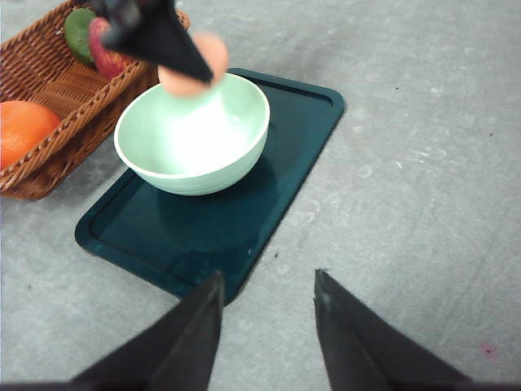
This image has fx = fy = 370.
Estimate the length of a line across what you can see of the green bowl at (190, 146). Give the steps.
True size ~ 12.4 cm
Opposite edges: (116, 150), (267, 125)
Size in pixels = sqrt((267 - 116)**2 + (150 - 125)**2) = 153 px
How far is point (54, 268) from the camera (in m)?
0.313
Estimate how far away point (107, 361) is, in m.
0.073
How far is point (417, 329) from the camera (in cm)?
25.6
